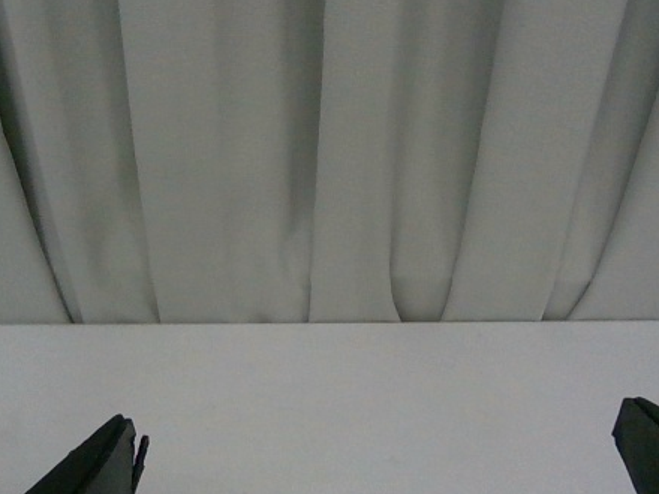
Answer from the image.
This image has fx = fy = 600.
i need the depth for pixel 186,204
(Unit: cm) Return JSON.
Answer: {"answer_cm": 48.0}
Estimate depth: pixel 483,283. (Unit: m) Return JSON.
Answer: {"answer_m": 0.537}
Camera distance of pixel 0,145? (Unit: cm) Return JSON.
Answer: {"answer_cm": 45.3}
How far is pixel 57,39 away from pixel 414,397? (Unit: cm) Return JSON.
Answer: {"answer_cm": 37.9}
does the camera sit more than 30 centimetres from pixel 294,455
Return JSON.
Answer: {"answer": true}
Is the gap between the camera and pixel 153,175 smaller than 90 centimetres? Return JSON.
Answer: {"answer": true}
